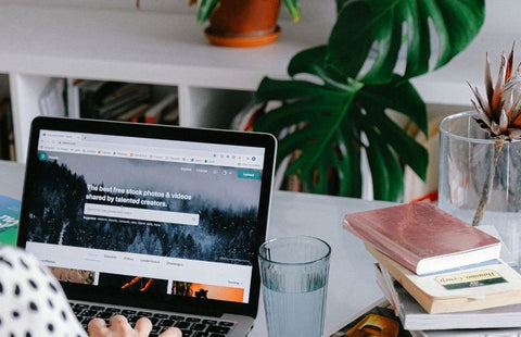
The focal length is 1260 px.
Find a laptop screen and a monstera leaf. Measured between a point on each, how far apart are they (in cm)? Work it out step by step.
Laptop screen: pixel (147, 213), depth ≈ 150.8 cm
Monstera leaf: pixel (342, 128), depth ≈ 230.3 cm
Gap across the image ≈ 31.2 cm
Depth gap = 230.3 - 150.8 = 79.5 cm
Distance = √(gap across the image² + depth gap²) = √(31.2² + 79.5²) = 85.4 cm
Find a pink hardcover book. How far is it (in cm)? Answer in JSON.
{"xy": [422, 237], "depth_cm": 135.7}
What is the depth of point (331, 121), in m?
2.30
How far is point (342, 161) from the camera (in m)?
2.29
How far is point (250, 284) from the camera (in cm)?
145.7
